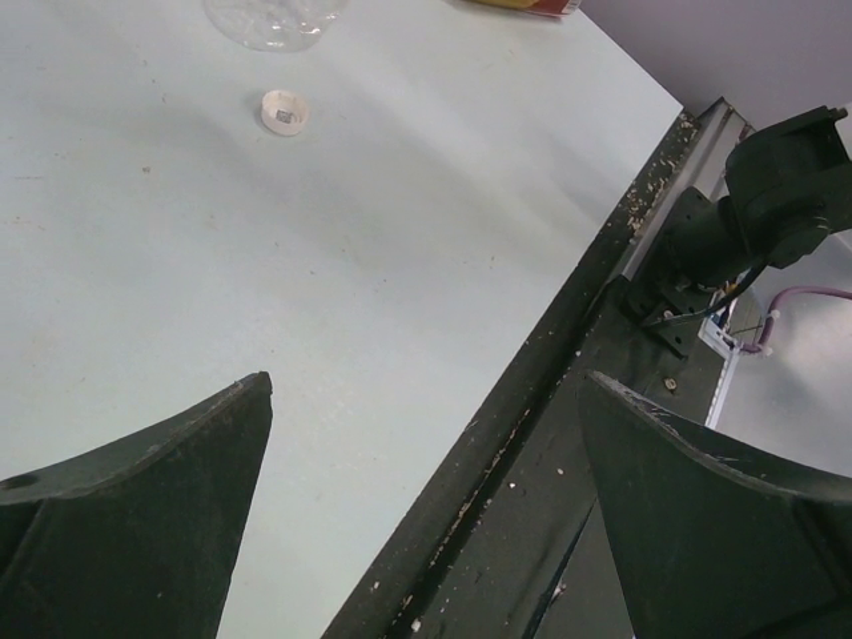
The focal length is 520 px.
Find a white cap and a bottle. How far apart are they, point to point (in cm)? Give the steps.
White cap: at (285, 112), depth ≈ 36.2 cm
Bottle: at (264, 25), depth ≈ 39.2 cm
Offset in the image plane ≈ 8.3 cm
Depth offset = 39.2 - 36.2 = 3.0 cm
Total distance = sqrt(offset in the image plane^2 + depth offset^2) = sqrt(8.3^2 + 3.0^2) = 8.8 cm
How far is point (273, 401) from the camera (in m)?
0.28
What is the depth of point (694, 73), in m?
0.64
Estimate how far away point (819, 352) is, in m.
0.51
